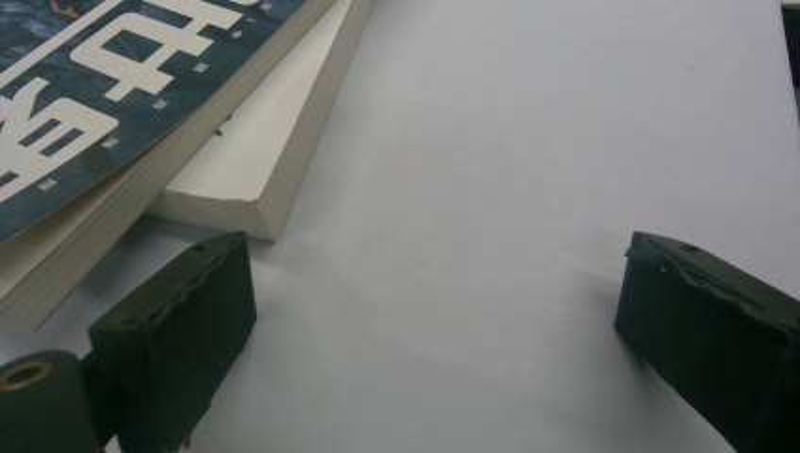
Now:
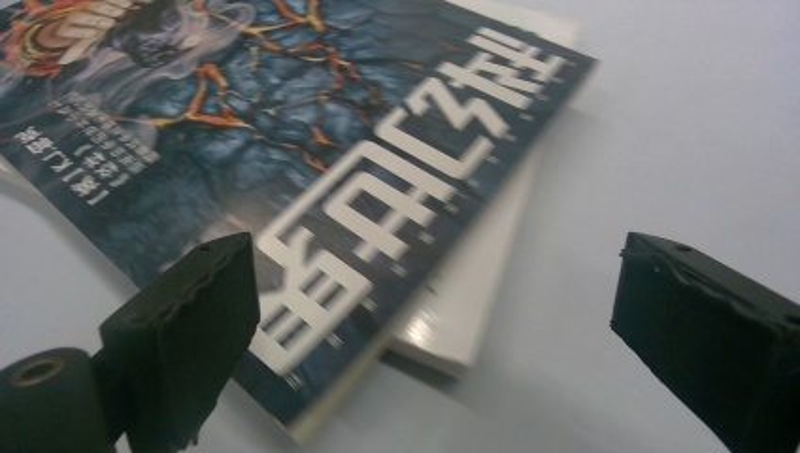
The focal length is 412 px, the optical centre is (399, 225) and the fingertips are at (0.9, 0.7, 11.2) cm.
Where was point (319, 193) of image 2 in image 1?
[66, 40]
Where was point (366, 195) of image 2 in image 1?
[129, 35]
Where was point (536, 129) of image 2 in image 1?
out of view
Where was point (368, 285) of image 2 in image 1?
[114, 125]
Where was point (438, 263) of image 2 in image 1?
[218, 93]
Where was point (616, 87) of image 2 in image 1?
out of view
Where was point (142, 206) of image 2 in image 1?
out of view
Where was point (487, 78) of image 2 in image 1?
out of view
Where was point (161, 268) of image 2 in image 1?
out of view
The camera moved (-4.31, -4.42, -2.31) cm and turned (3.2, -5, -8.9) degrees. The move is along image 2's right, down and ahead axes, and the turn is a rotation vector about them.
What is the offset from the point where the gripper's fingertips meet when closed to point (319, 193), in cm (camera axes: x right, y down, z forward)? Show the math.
Same point in image 1: (66, 40)
Lens distortion: small
With the camera's turn undone = (66, 40) rotated by (-3.2, 5, 8.9) degrees = (156, 35)
Parallax in x = 156 - 319 = -163 px
Pixels from centre = 156 - 399 = -243 px
Depth = (focal length × move right - pixels from centre × move ahead) / parallax = (412 × (-4.31) - (-243) × (-2.31)) / (-163) = (-1775.72 - 561.33) / (-163) = -2337.05 / (-163) = 14.3 cm
Right of the camera = (x - centre x) × depth / focal length = (319 - 399) × 14.3 / 412 = -2.8 cm
Down from the camera = (y - centre y) × depth / focal length = (193 - 225) × 14.3 / 412 = -1.1 cm
From the fingertips = (right, down, depth) - fingertips = (-2.8, -1.1, 14.3) - (0.9, 0.7, 11.2) = (-3.7, -1.8, 3.1) cm
If I closed now, would that point be between the fingertips? no
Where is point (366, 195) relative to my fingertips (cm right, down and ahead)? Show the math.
Same point in image 1: (129, 35)
Lens distortion: small
With the camera's turn undone = (129, 35) rotated by (-3.2, 5, 8.9) degrees = (211, 37)
Parallax in y = 37 - 195 = -158 px
Pixels from centre = 37 - 225 = -188 px
Depth = (focal length × move down - pixels from centre × move ahead) / parallax = (412 × (-4.42) - (-188) × (-2.31)) / (-158) = (-1821.04 - 434.28) / (-158) = -2255.32 / (-158) = 14.3 cm
Right of the camera = (x - centre x) × depth / focal length = (366 - 399) × 14.3 / 412 = -1.1 cm
Down from the camera = (y - centre y) × depth / focal length = (195 - 225) × 14.3 / 412 = -1.0 cm
From the fingertips = (right, down, depth) - fingertips = (-1.1, -1.0, 14.3) - (0.9, 0.7, 11.2) = (-2.0, -1.7, 3.1) cm
If I closed now, would that point be between the fingertips? no
